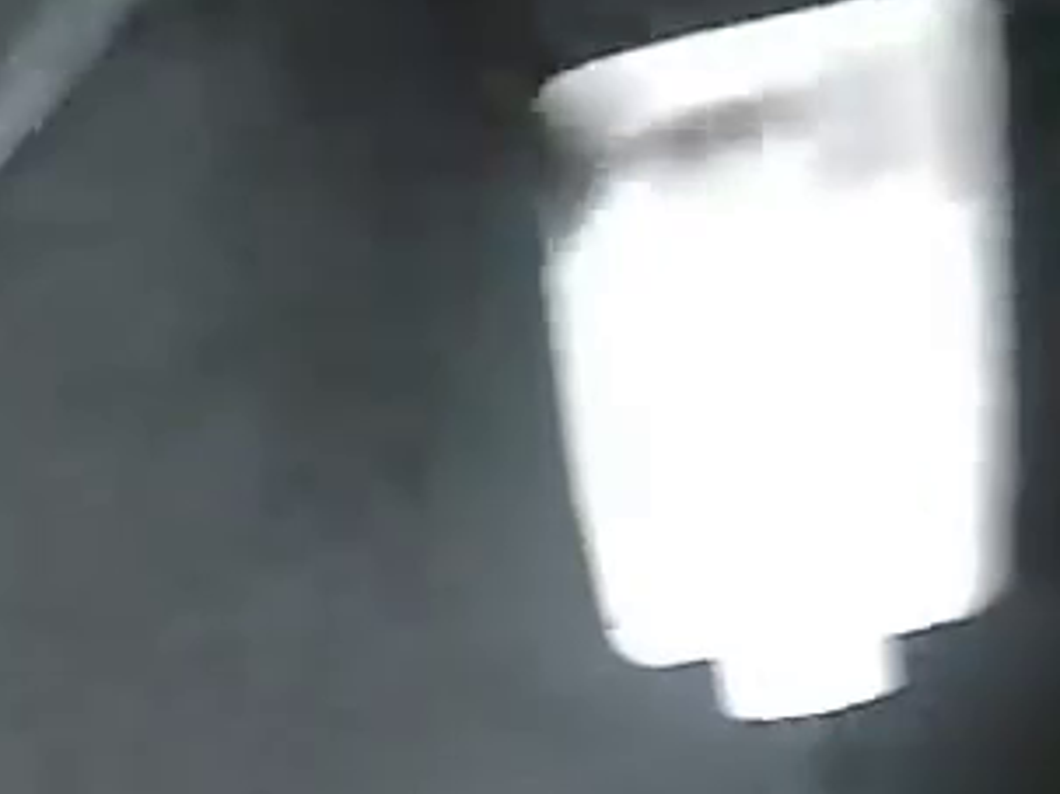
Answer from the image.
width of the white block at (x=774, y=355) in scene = 4.0 cm
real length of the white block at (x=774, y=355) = 6.3 cm
